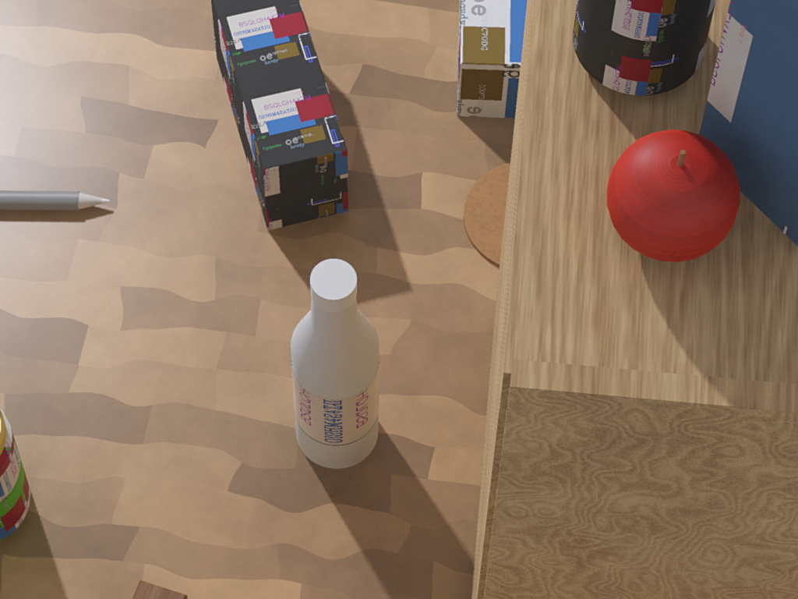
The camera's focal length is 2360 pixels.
### Given the point at (671, 440) and the point at (372, 433), return the one closer to the camera.
The point at (671, 440)

### Given the bottle at (335, 371) and the point at (569, 482), return the one closer to the camera.
The point at (569, 482)

### Let me know the depth of the box at (281, 109). (in meters)
Roughly 1.74 m

### Can you tell how far the point at (179, 249) is from the camera? (in meters)
Roughly 1.79 m

### Report the depth value at the point at (56, 402). (in meters)
Roughly 1.73 m

### 0.9 m — is the point at (513, 63) closer than that to the camera?
No

### What's the depth to the point at (338, 182)? (in meters)
Roughly 1.77 m

